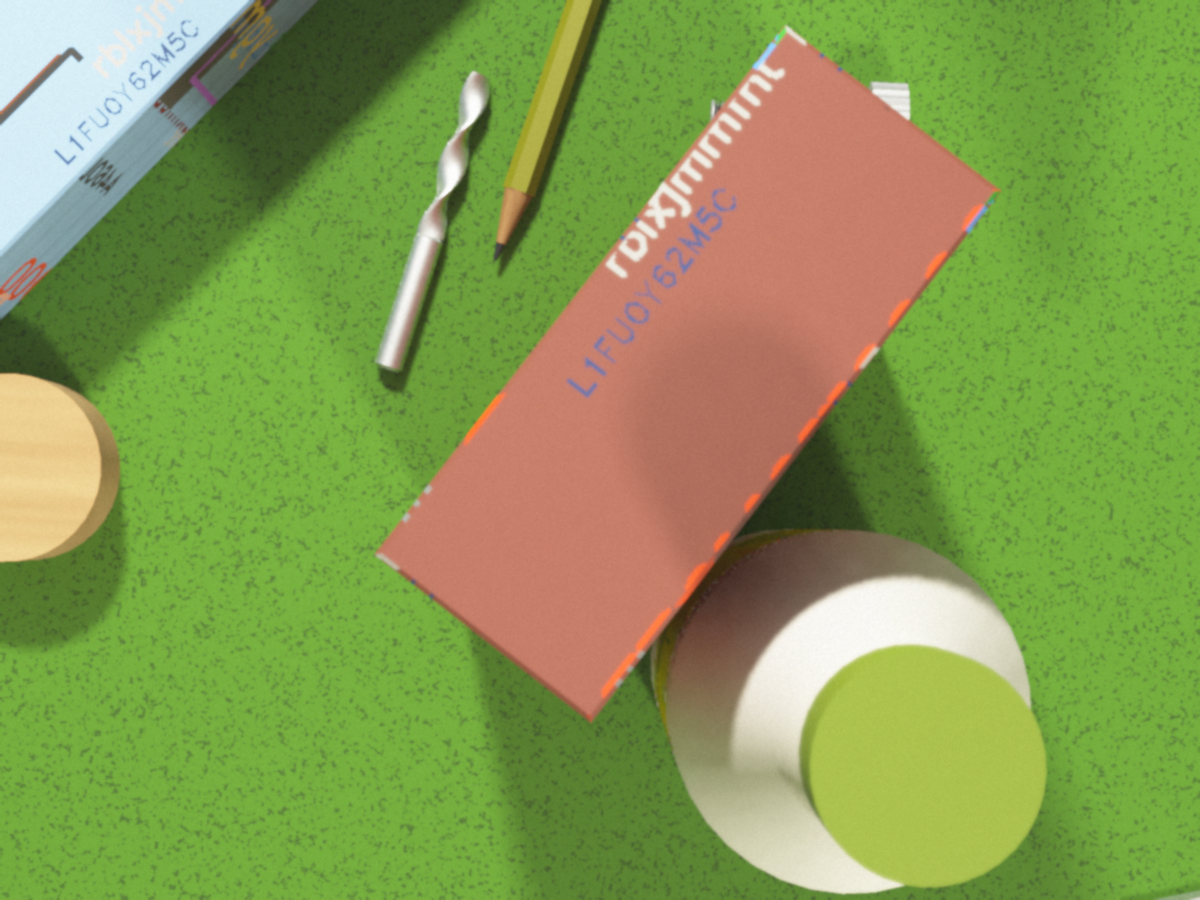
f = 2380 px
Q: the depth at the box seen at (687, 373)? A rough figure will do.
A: 352 mm
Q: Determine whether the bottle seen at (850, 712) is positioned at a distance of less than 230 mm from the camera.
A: No
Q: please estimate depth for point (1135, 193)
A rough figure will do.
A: 536 mm
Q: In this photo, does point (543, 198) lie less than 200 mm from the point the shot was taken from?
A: No
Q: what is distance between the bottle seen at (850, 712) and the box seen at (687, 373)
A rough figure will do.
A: 70 mm
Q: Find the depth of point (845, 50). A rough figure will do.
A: 537 mm
